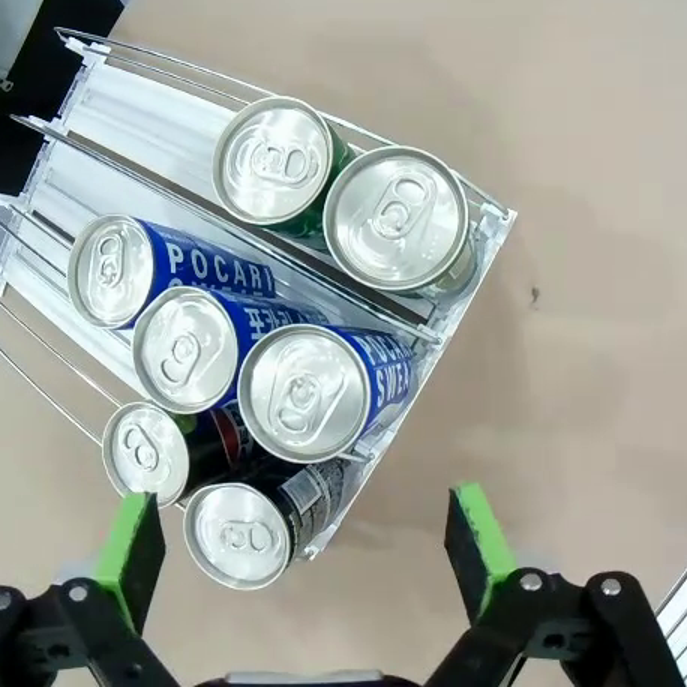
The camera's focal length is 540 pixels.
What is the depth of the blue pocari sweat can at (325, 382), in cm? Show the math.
Real span ≈ 5.0 cm
Edges: (325, 326), (325, 459)
Span in the image = 459 - 326 = 133 px
Depth = focal length · real span / span in the image = 540 · 5.0 / 133 = 20.3 cm
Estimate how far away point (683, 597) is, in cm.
36.9
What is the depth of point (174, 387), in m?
0.218
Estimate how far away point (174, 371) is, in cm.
21.8
